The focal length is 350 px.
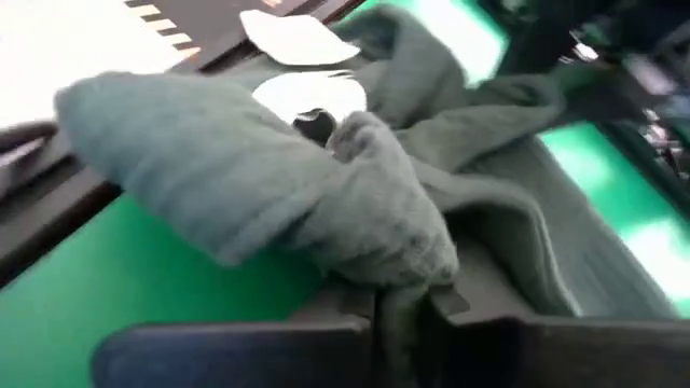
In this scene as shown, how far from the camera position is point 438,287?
7.0 centimetres

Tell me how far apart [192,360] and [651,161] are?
0.43 m

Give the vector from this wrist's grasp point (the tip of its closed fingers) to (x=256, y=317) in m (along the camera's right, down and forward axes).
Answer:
(-0.039, 0.022, 0.005)

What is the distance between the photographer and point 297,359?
0.04m

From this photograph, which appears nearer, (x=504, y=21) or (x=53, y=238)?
(x=53, y=238)

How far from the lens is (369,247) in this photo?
78 millimetres

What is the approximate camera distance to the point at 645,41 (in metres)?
0.14

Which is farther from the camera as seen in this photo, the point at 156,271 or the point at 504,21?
the point at 504,21

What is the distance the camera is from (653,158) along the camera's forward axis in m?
0.33

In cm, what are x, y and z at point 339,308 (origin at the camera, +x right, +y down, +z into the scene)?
(-0.1, 2.0, 6.2)

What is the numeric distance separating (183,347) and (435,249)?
0.06 metres

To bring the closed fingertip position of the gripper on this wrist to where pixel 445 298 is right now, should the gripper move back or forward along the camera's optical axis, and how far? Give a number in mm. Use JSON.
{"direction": "back", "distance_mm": 44}

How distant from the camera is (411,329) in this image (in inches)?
2.95

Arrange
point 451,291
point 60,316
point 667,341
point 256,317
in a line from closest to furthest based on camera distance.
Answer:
point 667,341 → point 451,291 → point 60,316 → point 256,317

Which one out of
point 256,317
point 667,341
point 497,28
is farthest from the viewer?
point 497,28

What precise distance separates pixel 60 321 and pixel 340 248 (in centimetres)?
7.7

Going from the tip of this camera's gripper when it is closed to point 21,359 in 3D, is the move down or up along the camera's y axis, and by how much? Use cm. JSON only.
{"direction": "down", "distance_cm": 2.1}

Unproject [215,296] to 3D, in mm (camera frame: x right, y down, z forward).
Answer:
(-41, 33, 111)

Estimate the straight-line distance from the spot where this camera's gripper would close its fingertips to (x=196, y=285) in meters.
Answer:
0.06

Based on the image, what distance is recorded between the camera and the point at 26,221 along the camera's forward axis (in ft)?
0.31

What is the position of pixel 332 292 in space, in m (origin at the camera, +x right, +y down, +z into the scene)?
(-0.002, 0.019, 0.069)

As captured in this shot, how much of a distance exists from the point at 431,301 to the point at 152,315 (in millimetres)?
81

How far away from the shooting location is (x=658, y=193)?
333mm

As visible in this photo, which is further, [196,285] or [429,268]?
[196,285]

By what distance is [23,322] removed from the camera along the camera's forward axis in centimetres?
8.7

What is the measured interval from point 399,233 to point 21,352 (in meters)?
0.10
